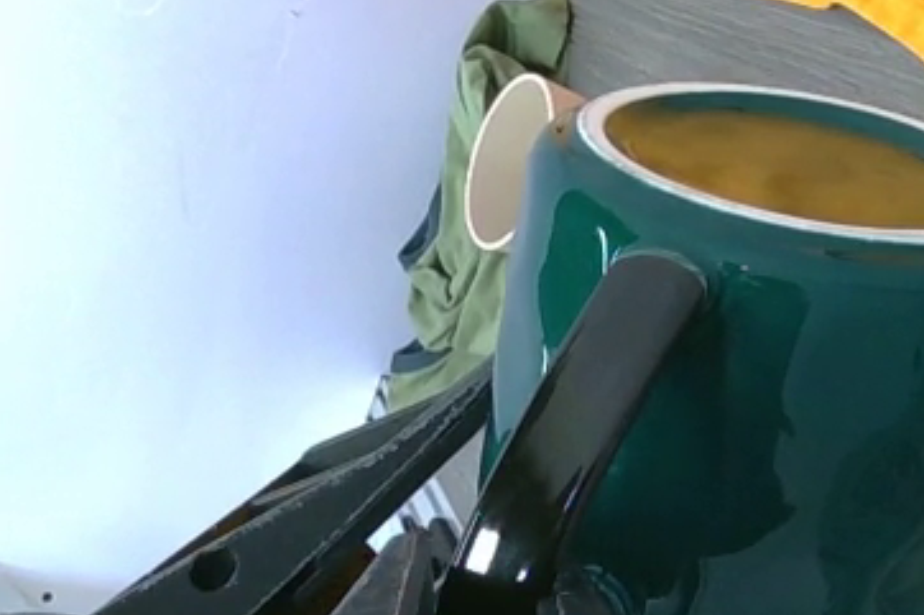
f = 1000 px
Input: Which side of the dark teal mug would I tap, right or left as seen in the image, to move it farther from the beige cup?
Output: left
Input: If I drag the dark teal mug straight toward the beige cup, which way does it move in the image, right or left?
Output: left
Input: If the beige cup were picked up and set down right beside the dark teal mug, would it have moved mostly away from the camera or toward the camera?
Output: toward the camera
